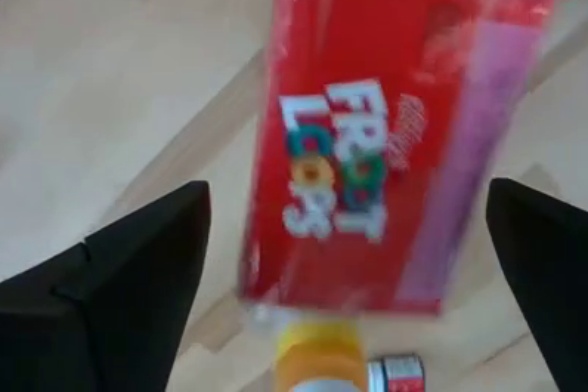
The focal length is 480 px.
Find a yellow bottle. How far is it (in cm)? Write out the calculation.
Position in the image: (319, 361)
Edge pixels: (277, 356), (362, 356)
Apparent size = 362 - 277 = 85 px
Actual size ≈ 3.2 cm
Depth = focal length · actual size / apparent size = 480 · 3.2 / 85 = 18.1 cm
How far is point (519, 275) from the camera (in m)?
0.09
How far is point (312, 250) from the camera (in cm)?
8.7
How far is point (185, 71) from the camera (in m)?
0.20
